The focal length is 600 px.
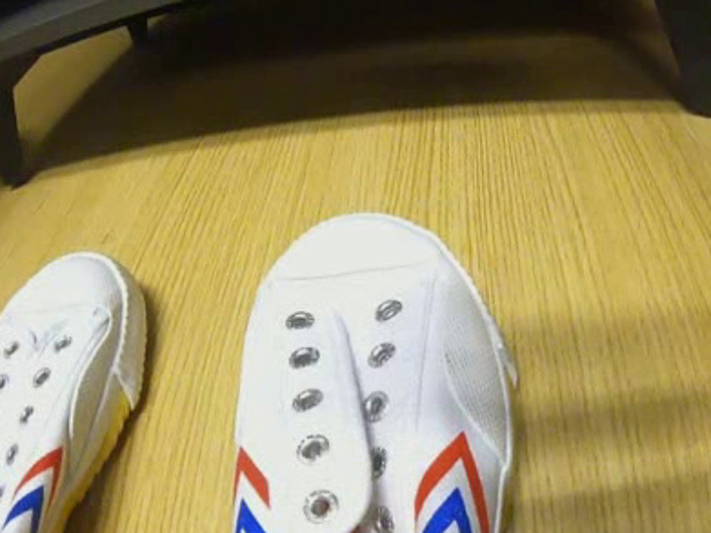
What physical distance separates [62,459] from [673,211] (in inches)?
10.32

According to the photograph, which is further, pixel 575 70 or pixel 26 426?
pixel 575 70

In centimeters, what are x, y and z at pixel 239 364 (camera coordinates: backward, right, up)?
(-21.6, -4.5, -4.2)

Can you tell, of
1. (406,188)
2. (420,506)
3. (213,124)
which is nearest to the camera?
(420,506)

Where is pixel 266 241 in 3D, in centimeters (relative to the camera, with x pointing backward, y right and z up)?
(-26.3, -4.1, 1.3)

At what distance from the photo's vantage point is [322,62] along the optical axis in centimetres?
38.9

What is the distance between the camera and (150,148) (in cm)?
35.7

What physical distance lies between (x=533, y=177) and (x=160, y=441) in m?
0.204

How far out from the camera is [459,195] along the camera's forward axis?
25.8cm

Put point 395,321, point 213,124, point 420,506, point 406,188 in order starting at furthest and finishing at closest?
point 213,124
point 406,188
point 395,321
point 420,506

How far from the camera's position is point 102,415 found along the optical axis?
7.46 inches

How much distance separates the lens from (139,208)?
31.0 cm

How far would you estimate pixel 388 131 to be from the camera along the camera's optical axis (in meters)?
0.306

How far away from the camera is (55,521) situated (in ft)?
0.515

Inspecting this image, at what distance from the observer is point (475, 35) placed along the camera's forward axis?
0.380 m

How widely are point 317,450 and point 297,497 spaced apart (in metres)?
0.015

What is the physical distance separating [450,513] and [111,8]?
28.7 cm

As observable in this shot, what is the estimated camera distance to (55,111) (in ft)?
1.512

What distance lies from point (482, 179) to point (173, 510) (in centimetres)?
20.5

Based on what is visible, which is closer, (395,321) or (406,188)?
(395,321)

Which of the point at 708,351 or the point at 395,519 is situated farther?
the point at 708,351

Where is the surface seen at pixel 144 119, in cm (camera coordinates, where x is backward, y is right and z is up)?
(-39.1, -15.5, 12.2)
